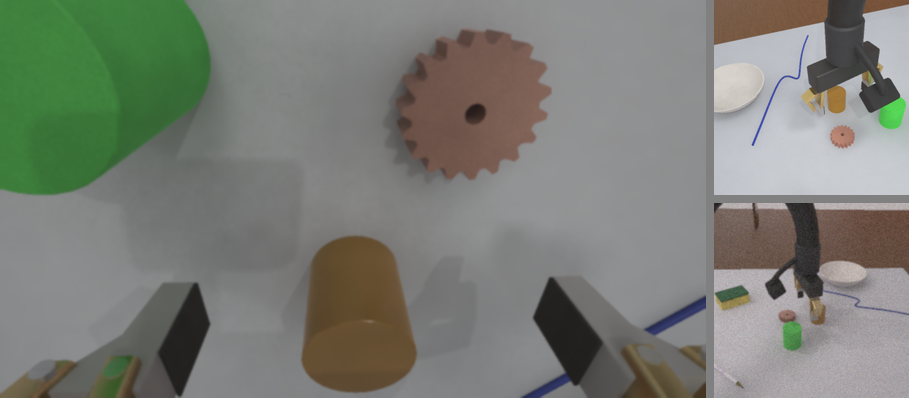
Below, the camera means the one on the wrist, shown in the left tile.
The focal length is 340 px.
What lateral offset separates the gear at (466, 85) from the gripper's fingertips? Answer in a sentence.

The TCP must translate sideways to align with the gear at (466, 85), by 0.03 metres to the right.

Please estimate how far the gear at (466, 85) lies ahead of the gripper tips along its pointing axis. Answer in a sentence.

Along the gripper's pointing direction, the gear at (466, 85) lies ahead of the fingertips by 0.04 metres.

